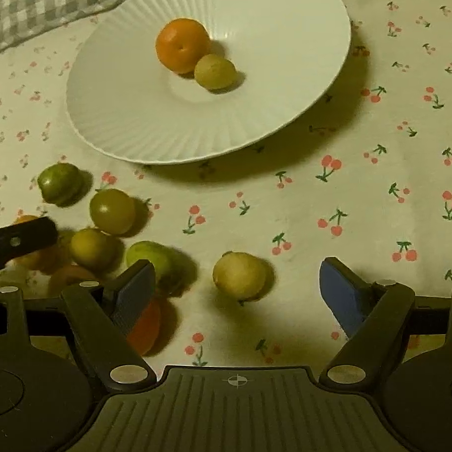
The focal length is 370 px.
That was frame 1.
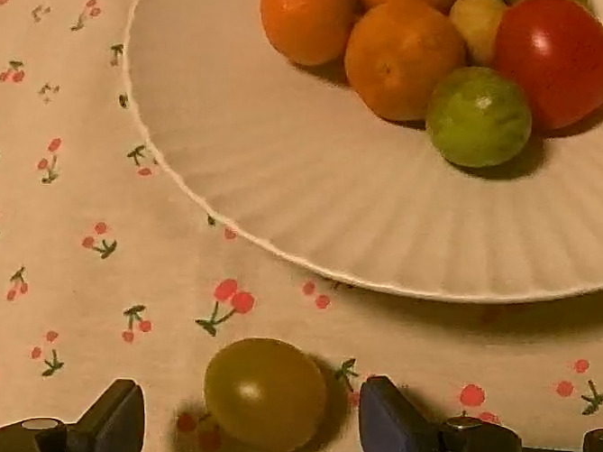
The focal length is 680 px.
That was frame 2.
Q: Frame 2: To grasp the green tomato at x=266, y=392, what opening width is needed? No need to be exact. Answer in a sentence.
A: It's about 32 mm across.
